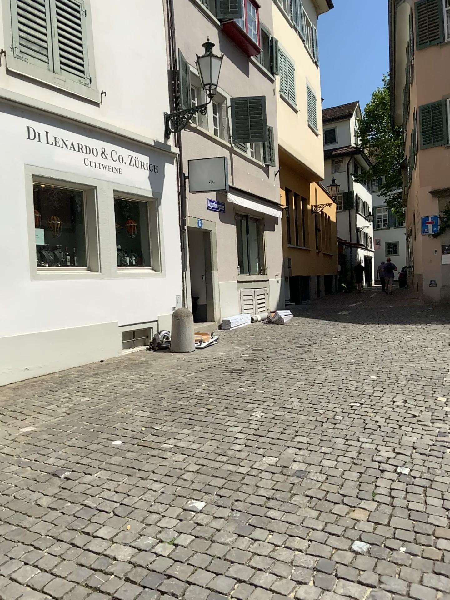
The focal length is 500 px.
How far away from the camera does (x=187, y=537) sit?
2.58m

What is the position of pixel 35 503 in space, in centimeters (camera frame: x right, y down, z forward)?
(-114, 123, 299)

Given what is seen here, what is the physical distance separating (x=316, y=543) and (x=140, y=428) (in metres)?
2.22

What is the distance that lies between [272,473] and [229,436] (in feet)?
2.71

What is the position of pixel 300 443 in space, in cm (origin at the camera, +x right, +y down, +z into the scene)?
(57, 112, 386)

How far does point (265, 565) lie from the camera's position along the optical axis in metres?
2.35

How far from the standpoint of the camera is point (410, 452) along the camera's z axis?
3635 millimetres

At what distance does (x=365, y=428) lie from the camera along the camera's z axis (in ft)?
13.6

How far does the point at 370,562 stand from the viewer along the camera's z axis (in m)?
2.36

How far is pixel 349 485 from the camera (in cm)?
312

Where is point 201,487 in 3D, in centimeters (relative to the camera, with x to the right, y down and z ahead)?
(-15, 119, 313)

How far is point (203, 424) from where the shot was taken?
4.45m

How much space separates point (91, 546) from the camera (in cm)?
252

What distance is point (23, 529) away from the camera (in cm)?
271
